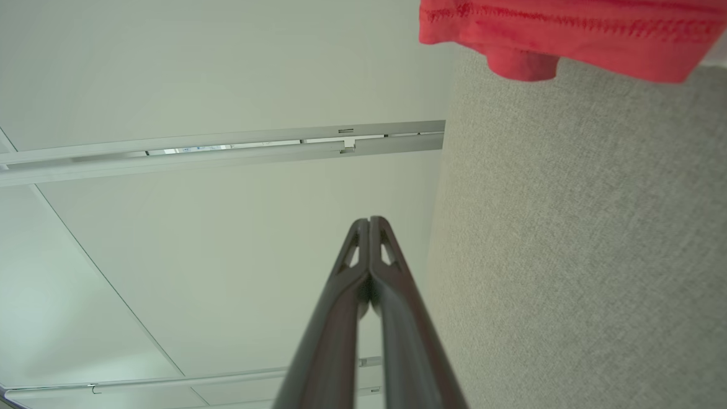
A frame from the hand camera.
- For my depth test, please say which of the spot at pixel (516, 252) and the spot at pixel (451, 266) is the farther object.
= spot at pixel (451, 266)
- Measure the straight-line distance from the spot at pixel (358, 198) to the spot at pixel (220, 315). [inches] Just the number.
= 26.5
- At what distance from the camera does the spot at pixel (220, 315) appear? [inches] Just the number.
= 41.7
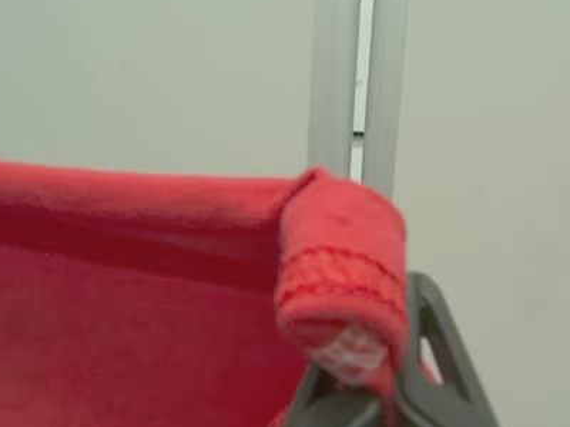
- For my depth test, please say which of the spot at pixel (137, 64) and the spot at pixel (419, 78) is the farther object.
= spot at pixel (137, 64)
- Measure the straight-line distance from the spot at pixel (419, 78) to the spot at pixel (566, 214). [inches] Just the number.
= 5.6
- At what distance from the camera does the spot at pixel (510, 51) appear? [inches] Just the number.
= 19.0
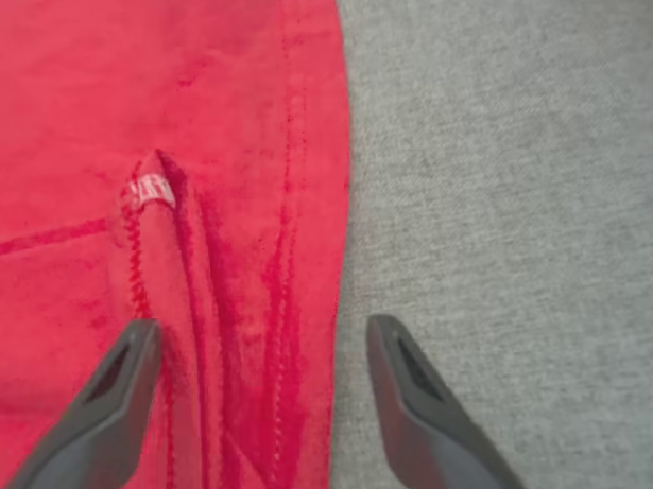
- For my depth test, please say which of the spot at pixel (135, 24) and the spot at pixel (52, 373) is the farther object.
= spot at pixel (135, 24)
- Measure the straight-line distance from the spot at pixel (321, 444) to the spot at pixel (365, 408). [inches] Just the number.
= 0.5
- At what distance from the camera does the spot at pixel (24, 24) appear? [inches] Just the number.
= 7.8
